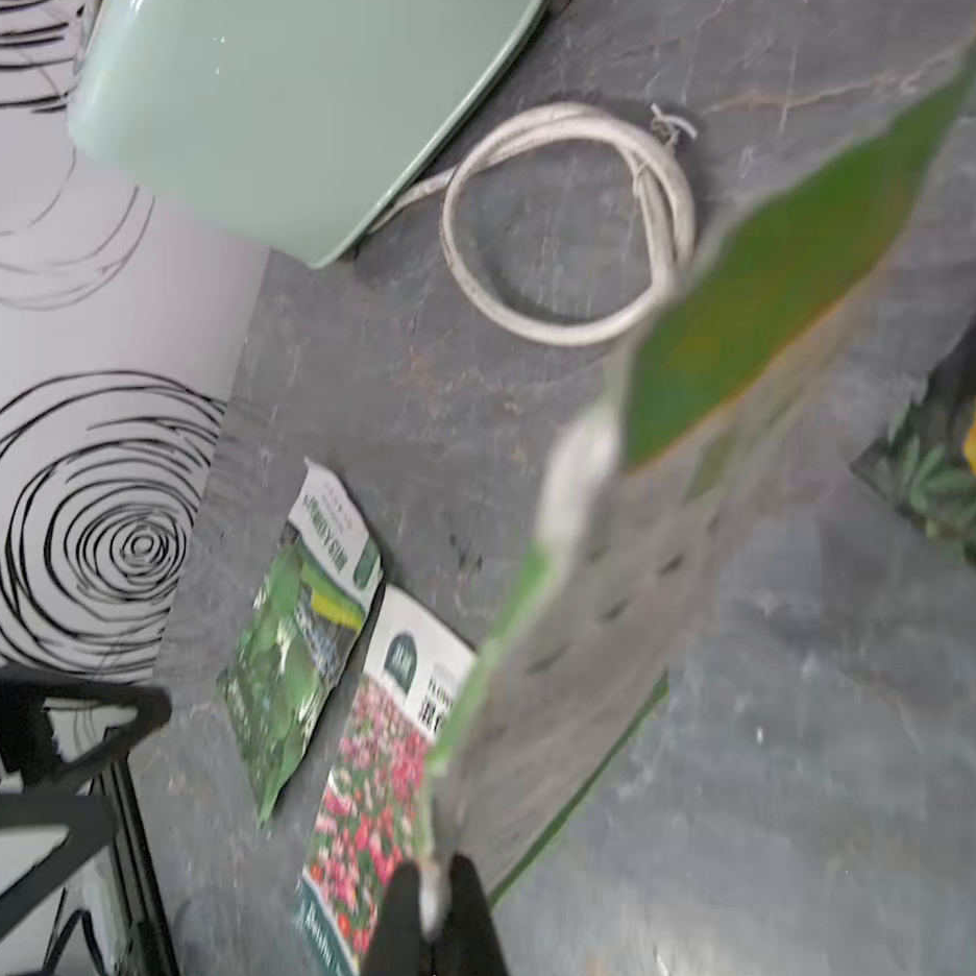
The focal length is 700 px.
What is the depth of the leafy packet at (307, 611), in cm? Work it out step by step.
Physical size ≈ 17.3 cm
Opposite edges: (244, 764), (352, 504)
Size in the image = √((352 - 244)² + (764 - 504)²) = 282 px
Depth = focal length × physical size / size in the image = 700 × 17.3 / 282 = 42.9 cm
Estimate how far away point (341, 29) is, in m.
0.296
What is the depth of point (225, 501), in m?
0.553
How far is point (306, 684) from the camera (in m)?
0.394
